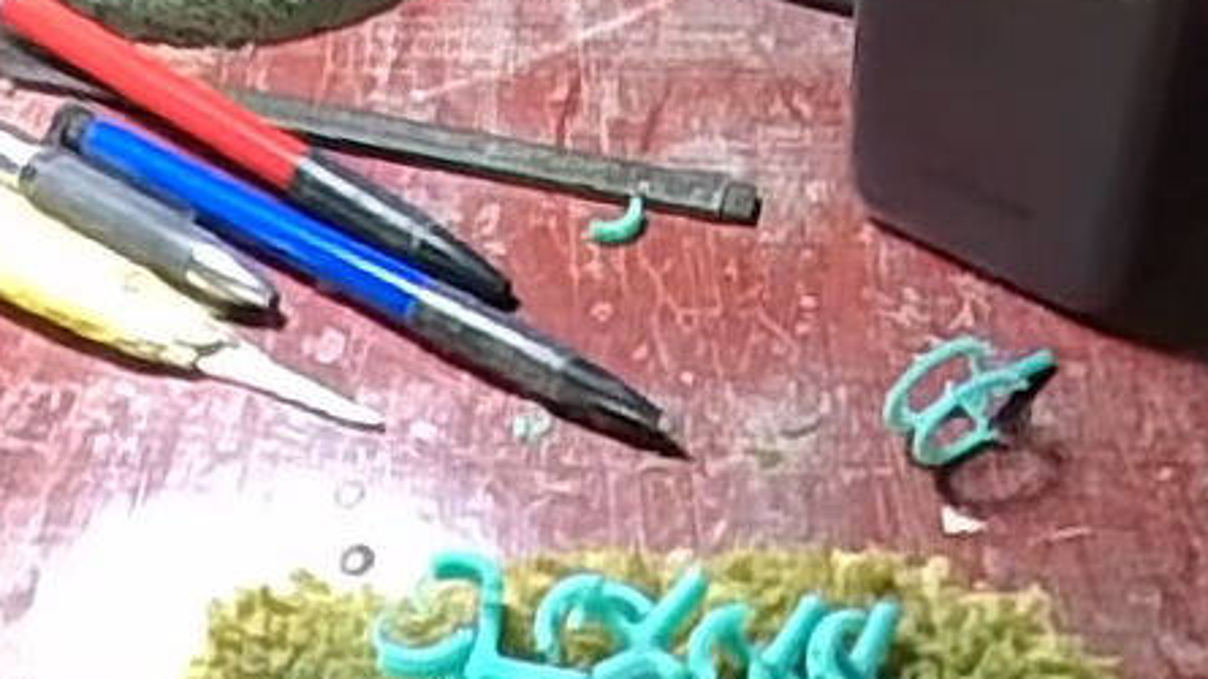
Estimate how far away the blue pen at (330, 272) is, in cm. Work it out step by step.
Opposite edges: (51, 119), (675, 437)
Real span across the line of sight ≈ 12.7 cm
Span in the image = sqrt((675 - 51)^2 + (437 - 119)^2) = 700 px
Focal length ≈ 1800 px
Distance = focal length * real span / span in the image = 1800 * 12.7 / 700 = 32.7 cm
